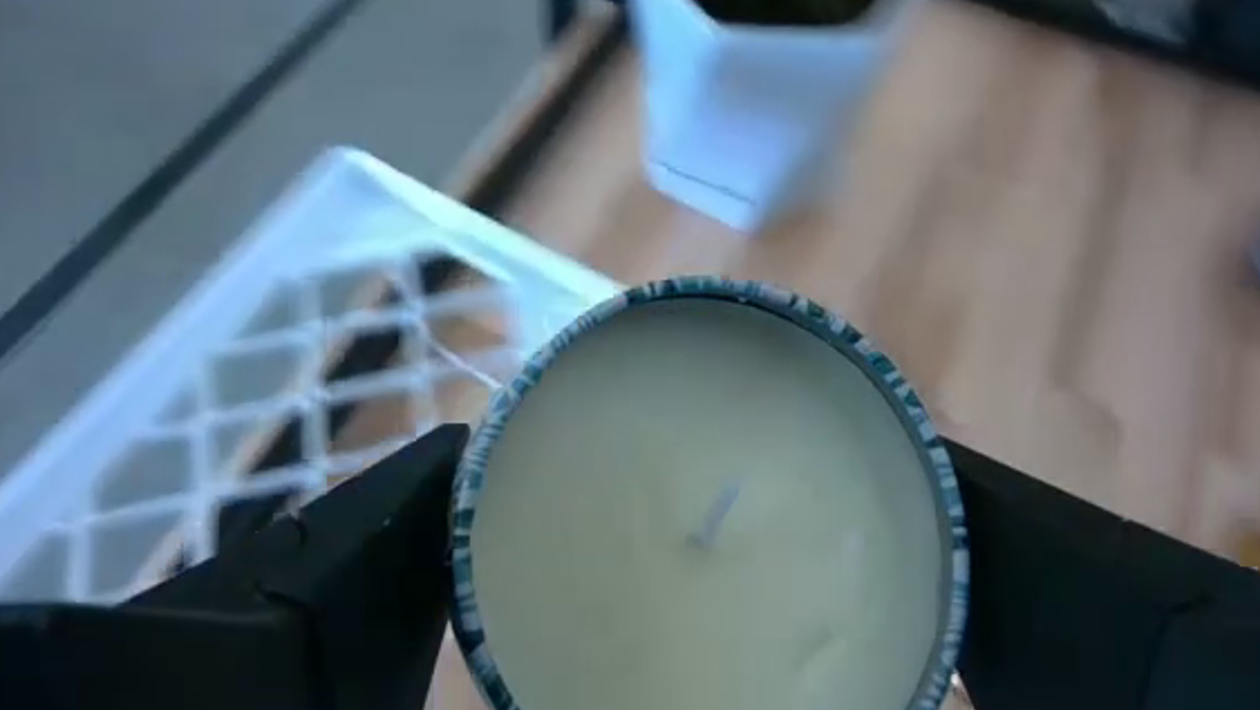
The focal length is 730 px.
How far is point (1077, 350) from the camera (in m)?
0.400
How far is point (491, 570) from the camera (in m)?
0.078
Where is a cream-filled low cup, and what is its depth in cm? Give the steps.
Pixel: (710, 536)
Opposite edges: (455, 502), (958, 502)
Apparent span = 958 - 455 = 503 px
Physical span: about 5.9 cm
Distance from the camera = focal length * physical span / apparent span = 730 * 5.9 / 503 = 8.6 cm
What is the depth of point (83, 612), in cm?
3.8
